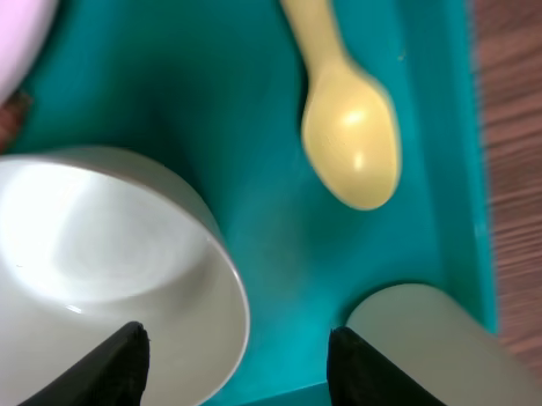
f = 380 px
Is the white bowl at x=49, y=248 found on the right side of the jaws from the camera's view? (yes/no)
No.
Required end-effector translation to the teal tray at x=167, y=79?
1 inch to the left, then 2 inches up, then 3 inches forward.
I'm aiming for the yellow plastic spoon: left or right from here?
Right.
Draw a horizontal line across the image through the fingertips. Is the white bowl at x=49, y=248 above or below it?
The white bowl at x=49, y=248 appears above the fingertips in the image.
